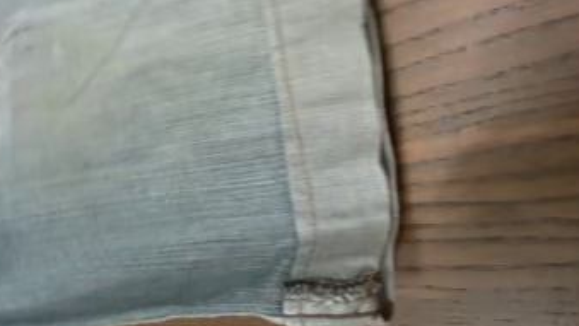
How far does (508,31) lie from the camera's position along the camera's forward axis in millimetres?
163

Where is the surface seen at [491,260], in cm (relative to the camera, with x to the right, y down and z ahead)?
(6.5, 3.2, 17.9)

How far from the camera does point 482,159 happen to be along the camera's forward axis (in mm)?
173

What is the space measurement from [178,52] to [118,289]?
0.113 metres

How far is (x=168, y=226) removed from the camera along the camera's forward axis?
8.95 inches

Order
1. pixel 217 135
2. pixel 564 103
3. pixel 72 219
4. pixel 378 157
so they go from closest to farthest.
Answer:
pixel 564 103, pixel 378 157, pixel 217 135, pixel 72 219

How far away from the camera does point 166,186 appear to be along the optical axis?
22.3 cm

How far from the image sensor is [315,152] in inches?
7.68

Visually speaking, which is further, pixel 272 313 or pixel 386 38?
pixel 272 313

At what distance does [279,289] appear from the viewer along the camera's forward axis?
21.2cm

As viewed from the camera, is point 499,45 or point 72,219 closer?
point 499,45

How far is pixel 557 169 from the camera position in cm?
16.5

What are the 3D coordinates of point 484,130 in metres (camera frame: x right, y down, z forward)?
(0.059, -0.010, 0.171)

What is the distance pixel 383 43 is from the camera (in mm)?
178

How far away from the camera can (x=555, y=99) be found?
161 millimetres

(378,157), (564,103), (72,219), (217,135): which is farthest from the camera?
(72,219)

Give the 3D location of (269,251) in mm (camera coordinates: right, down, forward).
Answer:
(-8, 34, 211)

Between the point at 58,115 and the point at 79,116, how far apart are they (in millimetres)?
12

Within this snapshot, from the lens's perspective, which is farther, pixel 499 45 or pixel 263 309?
pixel 263 309

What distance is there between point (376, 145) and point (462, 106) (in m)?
0.030

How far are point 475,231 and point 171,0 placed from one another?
5.23 inches

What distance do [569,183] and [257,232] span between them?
4.23 inches

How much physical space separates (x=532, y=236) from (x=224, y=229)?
0.110m
